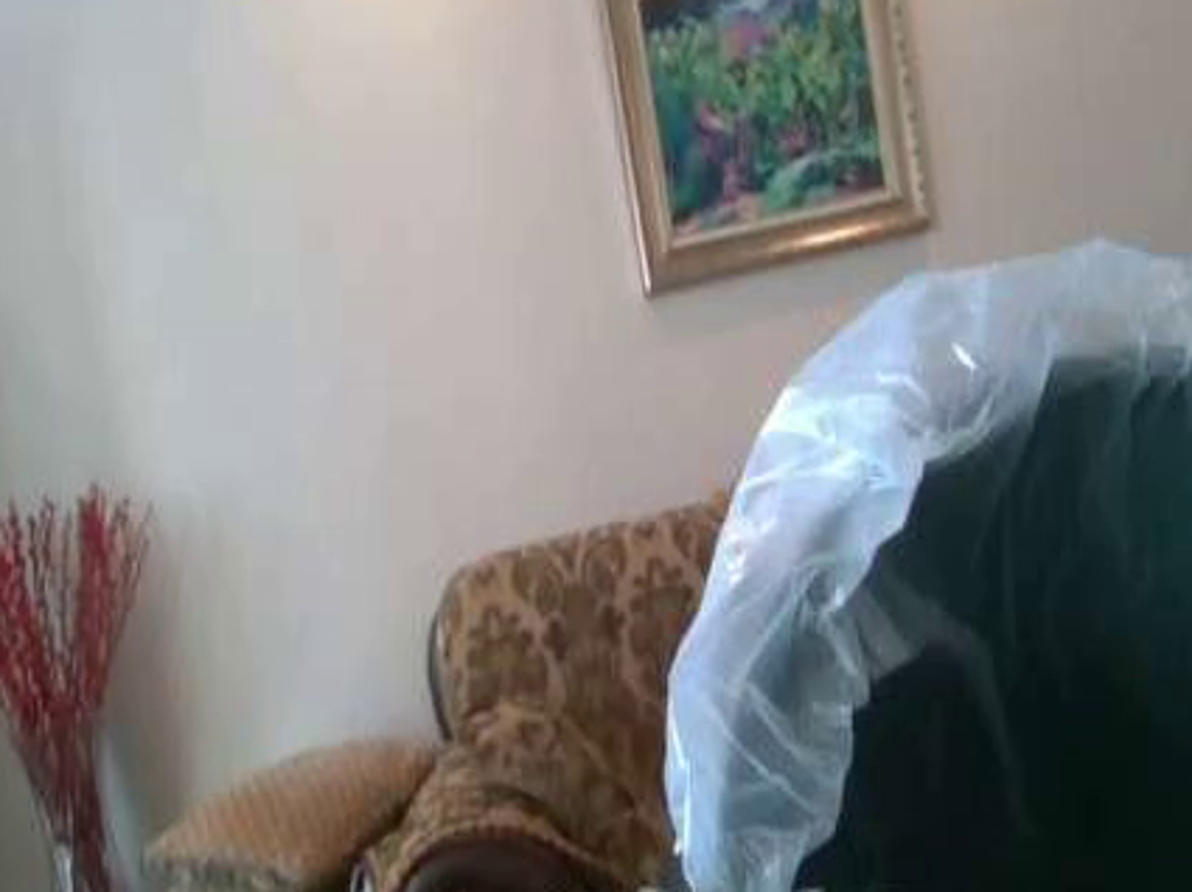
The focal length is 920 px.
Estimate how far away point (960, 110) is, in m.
2.564
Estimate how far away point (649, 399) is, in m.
2.395
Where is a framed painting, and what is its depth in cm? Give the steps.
Position in the image: (764, 91)
Endpoints: (623, 123), (914, 75)
Size in the image = √((914 - 623)² + (123 - 75)²) = 295 px
Actual size ≈ 81.8 cm
Depth = focal length · actual size / size in the image = 920 · 81.8 / 295 = 255.1 cm
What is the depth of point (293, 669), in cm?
221.1
